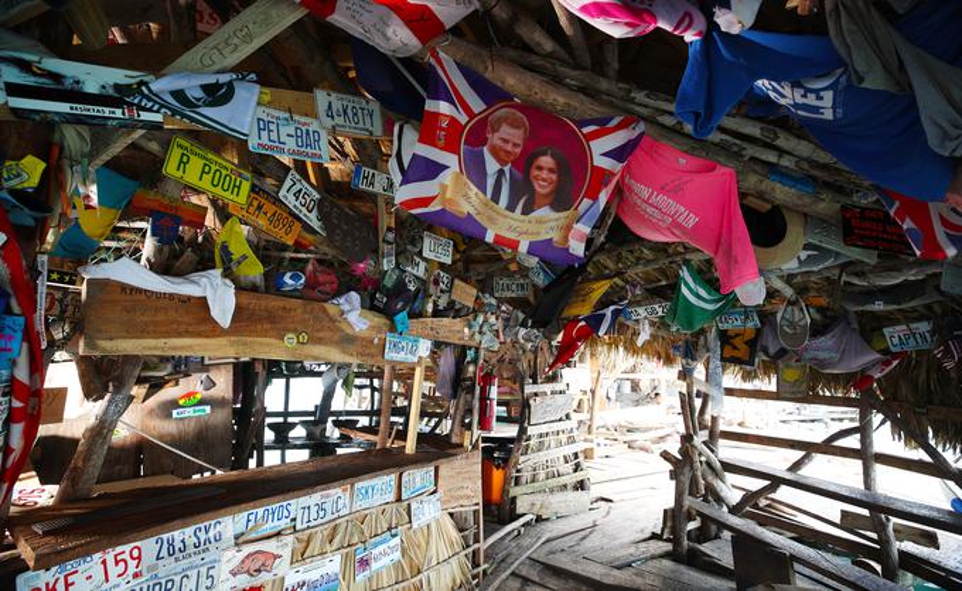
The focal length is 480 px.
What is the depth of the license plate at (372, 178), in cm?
402.3
